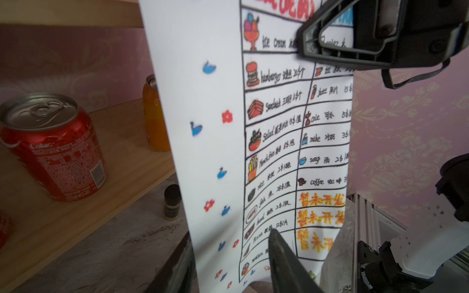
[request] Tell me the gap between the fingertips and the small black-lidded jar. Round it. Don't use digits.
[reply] thirty-four centimetres
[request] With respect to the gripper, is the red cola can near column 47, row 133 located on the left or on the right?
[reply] left
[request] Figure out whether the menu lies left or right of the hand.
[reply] right
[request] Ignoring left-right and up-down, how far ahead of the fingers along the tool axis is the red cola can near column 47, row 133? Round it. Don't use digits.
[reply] seven centimetres
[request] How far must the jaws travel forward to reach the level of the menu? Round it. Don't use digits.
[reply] three centimetres
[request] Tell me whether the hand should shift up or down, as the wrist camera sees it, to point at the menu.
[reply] up
